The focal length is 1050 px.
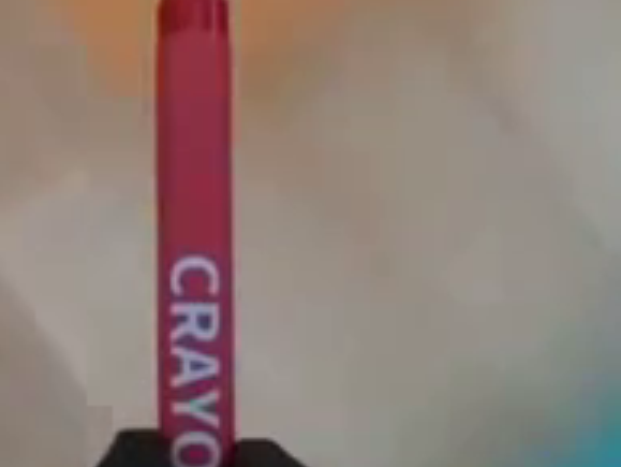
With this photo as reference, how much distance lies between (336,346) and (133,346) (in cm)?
5.5

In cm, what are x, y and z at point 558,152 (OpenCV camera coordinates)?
(6.8, -2.2, 31.9)

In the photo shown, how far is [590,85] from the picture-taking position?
12.91 inches

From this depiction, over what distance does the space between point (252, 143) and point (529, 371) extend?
3.83 inches

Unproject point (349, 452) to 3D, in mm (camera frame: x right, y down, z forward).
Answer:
(10, 58, 280)

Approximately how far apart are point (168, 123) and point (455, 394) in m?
0.201

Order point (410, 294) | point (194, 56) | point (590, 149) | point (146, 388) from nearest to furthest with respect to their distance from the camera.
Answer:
1. point (194, 56)
2. point (146, 388)
3. point (410, 294)
4. point (590, 149)

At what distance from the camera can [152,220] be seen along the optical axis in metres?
0.284

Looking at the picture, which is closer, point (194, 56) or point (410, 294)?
point (194, 56)

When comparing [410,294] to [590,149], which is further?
[590,149]

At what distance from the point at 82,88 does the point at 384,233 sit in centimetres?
9.3

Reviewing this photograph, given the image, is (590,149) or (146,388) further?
(590,149)

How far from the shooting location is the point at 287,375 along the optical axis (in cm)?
28.1

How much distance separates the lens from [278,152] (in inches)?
11.76

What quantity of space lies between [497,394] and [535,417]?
0.039 feet

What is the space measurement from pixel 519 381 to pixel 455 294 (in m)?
0.029

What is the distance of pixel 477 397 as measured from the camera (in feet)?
0.961

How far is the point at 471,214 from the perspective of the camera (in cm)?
30.8

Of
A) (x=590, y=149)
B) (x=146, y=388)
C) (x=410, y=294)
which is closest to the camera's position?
(x=146, y=388)

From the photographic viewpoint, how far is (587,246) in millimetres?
313

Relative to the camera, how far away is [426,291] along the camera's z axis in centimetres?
29.8

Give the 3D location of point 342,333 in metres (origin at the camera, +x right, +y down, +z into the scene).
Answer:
(0.008, 0.027, 0.289)

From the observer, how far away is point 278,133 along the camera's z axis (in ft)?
0.985
